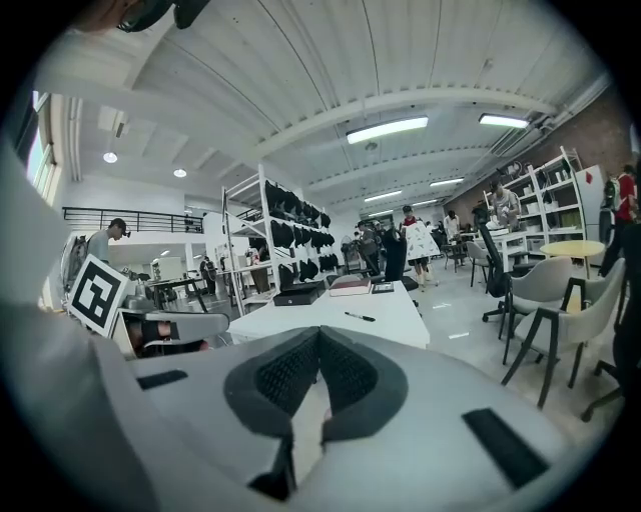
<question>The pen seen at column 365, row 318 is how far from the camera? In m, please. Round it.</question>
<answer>0.5 m</answer>
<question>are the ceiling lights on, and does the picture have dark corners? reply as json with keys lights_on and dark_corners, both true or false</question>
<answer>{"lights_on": true, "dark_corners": true}</answer>
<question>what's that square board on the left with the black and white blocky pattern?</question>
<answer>it looks like a fiducial marker, the kind used for camera tracking.</answer>
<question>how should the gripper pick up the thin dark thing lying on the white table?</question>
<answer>pinch it gently across its middle</answer>
